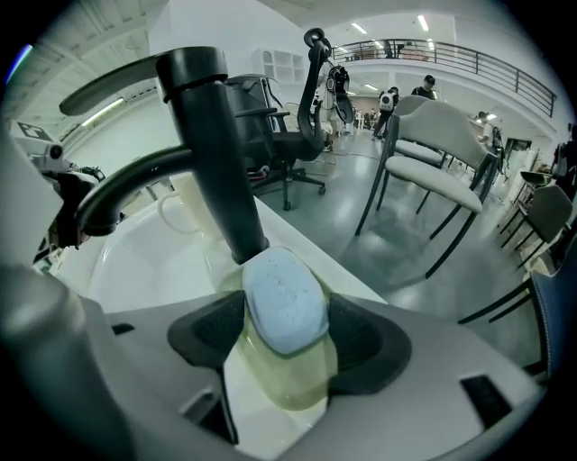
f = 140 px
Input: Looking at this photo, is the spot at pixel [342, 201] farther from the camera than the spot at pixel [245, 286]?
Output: Yes.
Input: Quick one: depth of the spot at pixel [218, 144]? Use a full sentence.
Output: Measured from the camera, the spot at pixel [218, 144] is 2.7 inches away.
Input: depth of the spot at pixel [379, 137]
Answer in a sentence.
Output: The distance from the camera to the spot at pixel [379, 137] comes out to 111.9 inches.
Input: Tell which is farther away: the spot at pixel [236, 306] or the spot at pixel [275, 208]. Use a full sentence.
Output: Seen from the camera, of the spot at pixel [236, 306] and the spot at pixel [275, 208] the further one is the spot at pixel [275, 208].
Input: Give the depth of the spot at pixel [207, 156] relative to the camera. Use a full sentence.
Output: In camera coordinates, the spot at pixel [207, 156] has a depth of 2.7 inches.
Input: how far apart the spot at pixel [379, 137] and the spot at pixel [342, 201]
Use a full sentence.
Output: Measured point to point, the spot at pixel [379, 137] and the spot at pixel [342, 201] are 139.7 inches apart.
